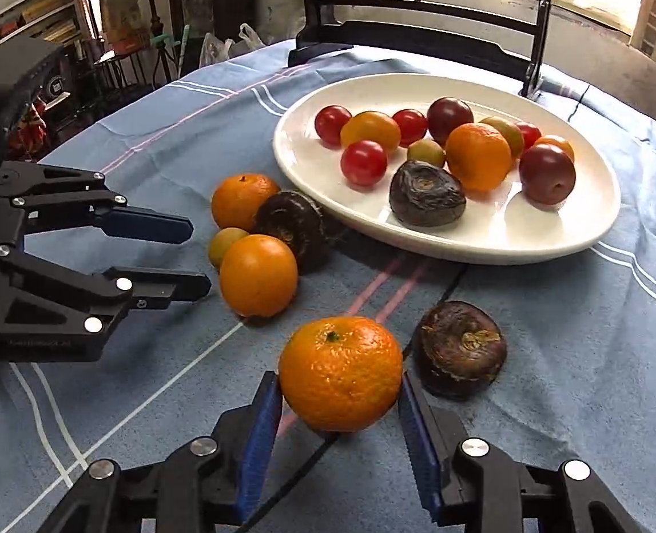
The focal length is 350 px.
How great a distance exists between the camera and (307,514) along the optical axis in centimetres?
10.6

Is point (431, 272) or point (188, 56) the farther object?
point (188, 56)

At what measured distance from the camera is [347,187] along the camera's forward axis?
0.745 ft

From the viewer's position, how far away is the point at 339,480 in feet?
0.378

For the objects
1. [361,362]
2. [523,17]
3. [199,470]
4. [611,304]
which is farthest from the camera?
[523,17]

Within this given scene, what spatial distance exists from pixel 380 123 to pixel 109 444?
0.247 metres

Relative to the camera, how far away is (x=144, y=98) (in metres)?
0.434

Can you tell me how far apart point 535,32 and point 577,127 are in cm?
12.8

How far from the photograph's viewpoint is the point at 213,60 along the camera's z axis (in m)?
1.111

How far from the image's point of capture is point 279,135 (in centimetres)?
22.9

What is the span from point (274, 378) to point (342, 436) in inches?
1.59

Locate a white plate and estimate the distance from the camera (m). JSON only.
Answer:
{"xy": [584, 222], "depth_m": 0.181}

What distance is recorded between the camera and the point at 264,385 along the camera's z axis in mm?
106

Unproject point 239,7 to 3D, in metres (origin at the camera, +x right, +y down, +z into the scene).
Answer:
(-0.411, -1.189, 1.250)

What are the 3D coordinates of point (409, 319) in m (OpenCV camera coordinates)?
(0.039, 0.025, 0.165)

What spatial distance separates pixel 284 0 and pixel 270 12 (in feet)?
0.396

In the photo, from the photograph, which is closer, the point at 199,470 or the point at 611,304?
the point at 199,470

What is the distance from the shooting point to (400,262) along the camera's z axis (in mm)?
188
